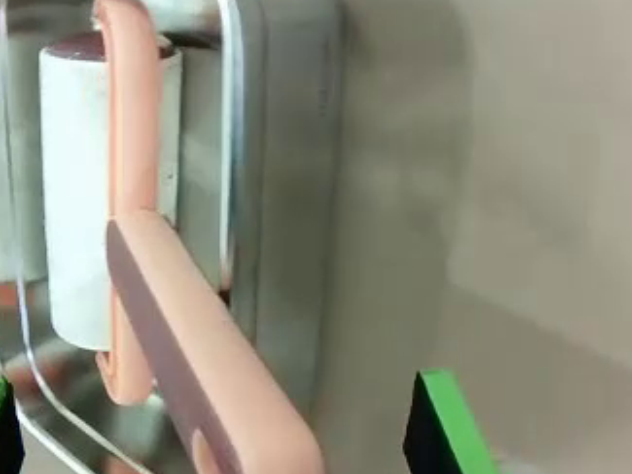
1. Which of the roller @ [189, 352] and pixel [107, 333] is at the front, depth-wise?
The roller @ [189, 352]
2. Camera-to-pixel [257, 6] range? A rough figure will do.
15 cm
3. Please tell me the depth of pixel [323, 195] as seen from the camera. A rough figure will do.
20 cm
